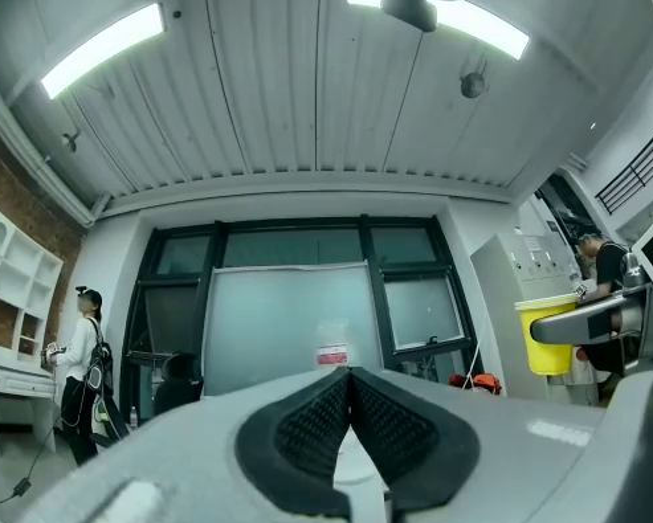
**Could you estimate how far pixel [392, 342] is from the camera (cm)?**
Around 159.8 centimeters.

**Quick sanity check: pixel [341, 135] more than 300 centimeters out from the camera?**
nope

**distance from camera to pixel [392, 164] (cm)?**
Approximately 197.4 centimeters.

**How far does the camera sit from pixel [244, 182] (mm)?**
Looks like 1980 millimeters.

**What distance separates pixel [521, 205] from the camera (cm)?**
Roughly 207.3 centimeters from the viewpoint.

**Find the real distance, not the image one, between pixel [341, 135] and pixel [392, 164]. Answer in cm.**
About 65.6 centimeters, straight-line.

